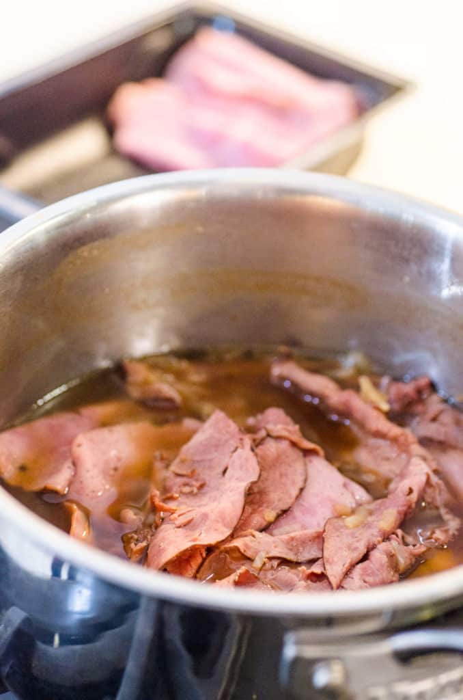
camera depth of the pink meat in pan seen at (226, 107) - 95 cm.
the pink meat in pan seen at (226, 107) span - 17 cm.
